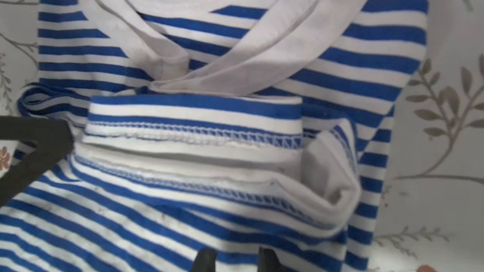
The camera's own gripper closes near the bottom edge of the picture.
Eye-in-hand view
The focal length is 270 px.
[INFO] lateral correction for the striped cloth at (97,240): left
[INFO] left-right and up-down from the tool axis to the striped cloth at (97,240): 2.9 inches to the left and 1.2 inches down
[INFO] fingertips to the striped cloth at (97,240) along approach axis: 1.4 inches
